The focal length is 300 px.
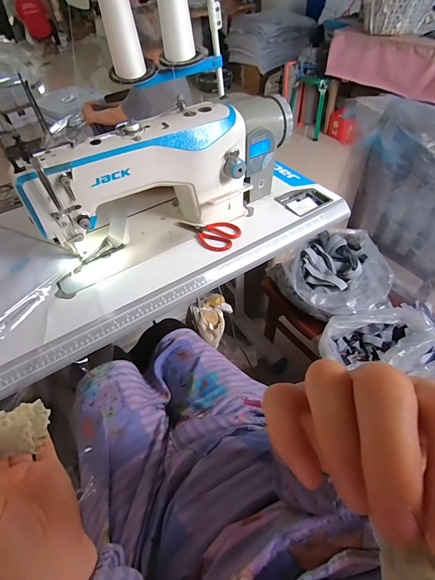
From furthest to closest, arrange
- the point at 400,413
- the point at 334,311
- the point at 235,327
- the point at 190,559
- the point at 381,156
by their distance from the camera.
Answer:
1. the point at 235,327
2. the point at 381,156
3. the point at 334,311
4. the point at 190,559
5. the point at 400,413

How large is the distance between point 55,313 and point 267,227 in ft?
1.630

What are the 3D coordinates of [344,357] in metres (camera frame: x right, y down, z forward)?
(0.348, 0.183, 0.816)

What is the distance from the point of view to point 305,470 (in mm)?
122

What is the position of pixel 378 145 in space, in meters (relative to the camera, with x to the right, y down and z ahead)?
(0.471, -0.424, 0.875)

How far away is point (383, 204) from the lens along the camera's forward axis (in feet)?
3.072

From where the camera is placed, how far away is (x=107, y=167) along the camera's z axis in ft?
1.749

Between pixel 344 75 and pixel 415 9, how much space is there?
46.8cm

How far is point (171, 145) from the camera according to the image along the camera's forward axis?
56.6cm

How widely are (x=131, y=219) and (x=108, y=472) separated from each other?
0.550 metres

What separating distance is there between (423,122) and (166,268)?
75.2 cm

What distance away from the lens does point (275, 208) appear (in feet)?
2.514

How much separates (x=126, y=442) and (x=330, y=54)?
2.829 m

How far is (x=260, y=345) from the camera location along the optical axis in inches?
51.31

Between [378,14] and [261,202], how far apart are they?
2.067 m

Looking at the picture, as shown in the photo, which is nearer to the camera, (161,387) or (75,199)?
(75,199)

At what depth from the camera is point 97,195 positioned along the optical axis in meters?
0.559

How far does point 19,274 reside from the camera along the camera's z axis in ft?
2.079

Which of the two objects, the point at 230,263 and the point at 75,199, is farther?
the point at 230,263

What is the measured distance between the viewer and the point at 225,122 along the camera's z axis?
1.994ft

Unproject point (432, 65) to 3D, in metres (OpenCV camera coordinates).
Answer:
(1.269, -1.320, 1.762)

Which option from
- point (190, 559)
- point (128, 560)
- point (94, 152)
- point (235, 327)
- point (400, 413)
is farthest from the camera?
point (235, 327)
